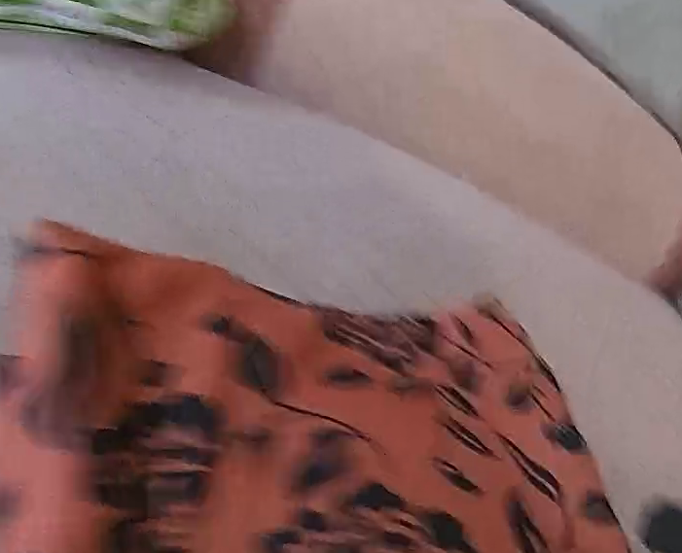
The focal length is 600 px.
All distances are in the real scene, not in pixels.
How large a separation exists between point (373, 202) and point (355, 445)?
10.50 inches

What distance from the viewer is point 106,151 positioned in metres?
0.316

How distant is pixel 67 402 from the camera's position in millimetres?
143

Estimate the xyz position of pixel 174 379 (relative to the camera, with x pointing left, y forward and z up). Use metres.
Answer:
(0.050, 0.172, -0.030)

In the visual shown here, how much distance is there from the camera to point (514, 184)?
1.848 feet

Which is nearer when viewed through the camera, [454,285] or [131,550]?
[131,550]

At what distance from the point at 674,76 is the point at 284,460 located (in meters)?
0.773

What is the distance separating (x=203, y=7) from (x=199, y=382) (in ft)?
1.230

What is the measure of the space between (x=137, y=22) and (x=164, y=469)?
1.327ft

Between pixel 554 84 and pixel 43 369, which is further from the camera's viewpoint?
pixel 554 84

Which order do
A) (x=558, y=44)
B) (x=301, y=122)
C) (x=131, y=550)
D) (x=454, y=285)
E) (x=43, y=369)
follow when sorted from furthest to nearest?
(x=558, y=44) → (x=301, y=122) → (x=454, y=285) → (x=43, y=369) → (x=131, y=550)

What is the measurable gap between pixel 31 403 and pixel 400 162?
43.2 cm

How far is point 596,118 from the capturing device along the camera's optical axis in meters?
0.593

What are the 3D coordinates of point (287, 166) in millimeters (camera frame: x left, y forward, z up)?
(35, 412, 77)

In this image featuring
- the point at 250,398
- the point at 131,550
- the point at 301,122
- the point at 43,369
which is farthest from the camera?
the point at 301,122

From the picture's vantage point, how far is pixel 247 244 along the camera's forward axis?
0.976ft

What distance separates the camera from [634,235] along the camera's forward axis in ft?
2.060

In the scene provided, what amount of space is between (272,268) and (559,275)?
343 mm

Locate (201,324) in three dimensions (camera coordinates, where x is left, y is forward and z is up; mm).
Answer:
(46, 195, -15)

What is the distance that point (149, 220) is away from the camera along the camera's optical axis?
0.900 feet

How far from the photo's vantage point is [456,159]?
21.28 inches

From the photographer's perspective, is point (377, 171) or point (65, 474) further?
point (377, 171)

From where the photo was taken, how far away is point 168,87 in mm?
450
